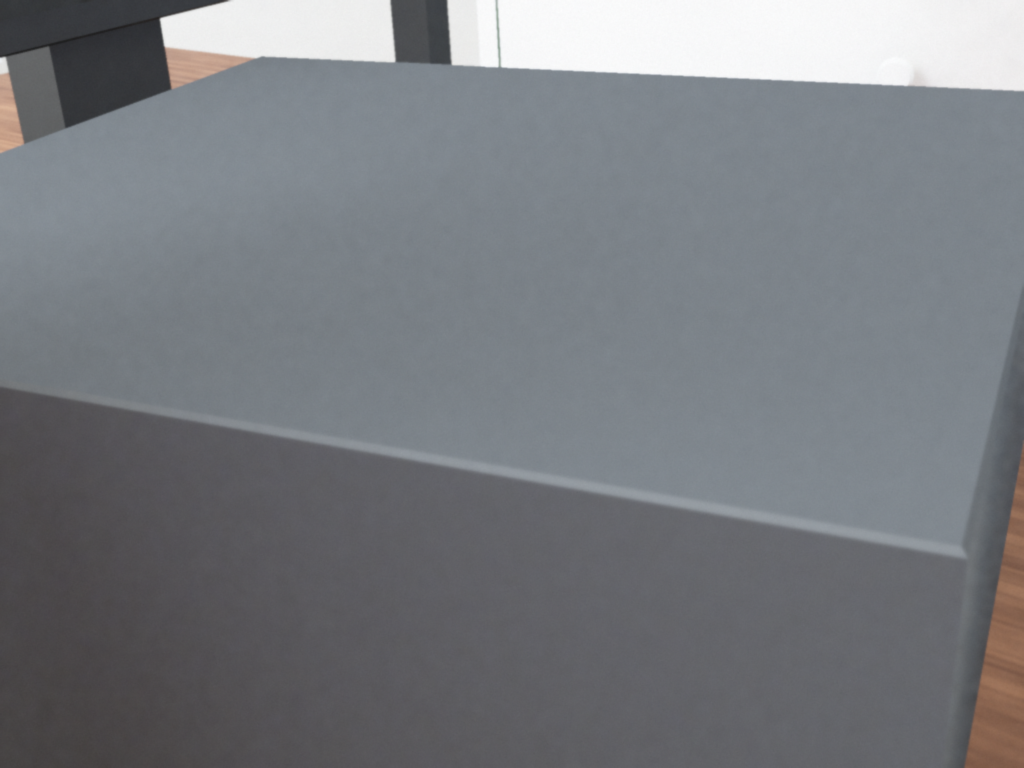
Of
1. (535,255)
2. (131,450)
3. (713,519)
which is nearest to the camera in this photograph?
(713,519)

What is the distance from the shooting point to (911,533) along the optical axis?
13.5cm

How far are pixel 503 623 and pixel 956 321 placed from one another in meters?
0.08

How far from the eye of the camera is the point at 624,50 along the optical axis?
1.11 meters

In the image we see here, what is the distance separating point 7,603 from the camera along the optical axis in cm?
20.1

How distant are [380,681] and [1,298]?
9.1 centimetres

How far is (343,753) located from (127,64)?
377mm

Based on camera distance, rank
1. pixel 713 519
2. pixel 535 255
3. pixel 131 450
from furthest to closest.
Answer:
pixel 535 255
pixel 131 450
pixel 713 519

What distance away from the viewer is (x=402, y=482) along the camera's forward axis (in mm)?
158

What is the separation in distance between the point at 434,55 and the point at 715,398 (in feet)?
4.70

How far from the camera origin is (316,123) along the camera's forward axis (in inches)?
11.94

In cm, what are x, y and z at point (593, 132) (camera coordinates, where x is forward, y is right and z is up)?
(28.4, 1.8, 5.5)

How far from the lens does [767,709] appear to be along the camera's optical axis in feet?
0.49

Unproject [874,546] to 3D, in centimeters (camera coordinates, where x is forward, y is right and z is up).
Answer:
(13.5, 3.8, -1.7)

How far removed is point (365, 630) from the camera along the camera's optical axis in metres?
0.17

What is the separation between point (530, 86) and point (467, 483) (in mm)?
194

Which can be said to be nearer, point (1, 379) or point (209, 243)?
point (1, 379)

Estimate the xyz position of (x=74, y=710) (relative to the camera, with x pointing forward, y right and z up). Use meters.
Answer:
(0.206, -0.069, -0.052)

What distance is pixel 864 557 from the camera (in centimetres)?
13.6

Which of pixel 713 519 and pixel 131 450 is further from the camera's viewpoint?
pixel 131 450

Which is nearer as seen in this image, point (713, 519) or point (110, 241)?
point (713, 519)

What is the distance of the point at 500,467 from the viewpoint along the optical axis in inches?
5.97
